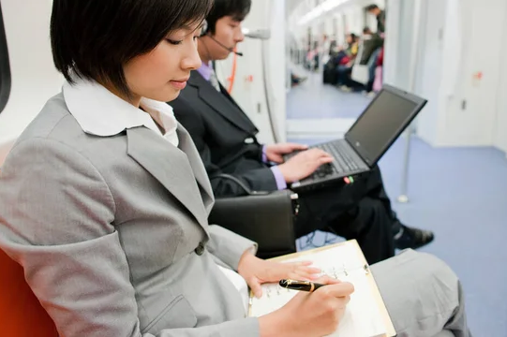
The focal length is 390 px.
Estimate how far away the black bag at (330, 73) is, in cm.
516.4
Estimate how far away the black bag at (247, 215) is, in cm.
116.4
